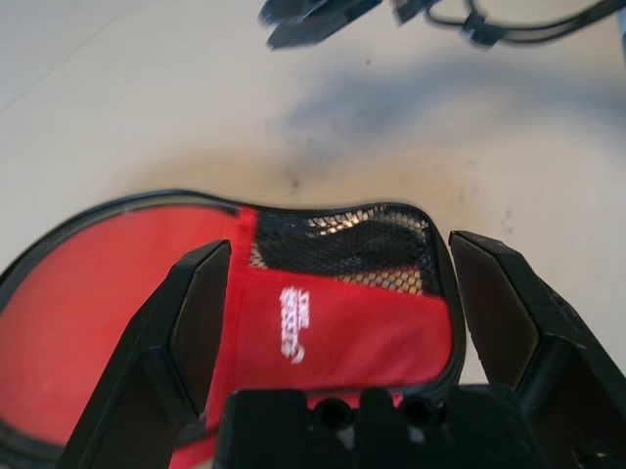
**Estimate the distance between the camera and the surface at x=174, y=340.**
3.1 inches.

**How far are the surface at x=545, y=328 and the surface at x=293, y=128 from each other?**
11.4 inches.

**Tell me if the surface at x=142, y=235 is beyond 7 inches from the camera.**
Yes.

**Find the depth of the surface at x=293, y=128.**
13.3 inches.

**What's the z-distance of the surface at x=72, y=114 from the camera?**
15.1 inches.

**Which is nearest the camera out of the surface at x=535, y=447 and the surface at x=472, y=212?**
The surface at x=535, y=447.

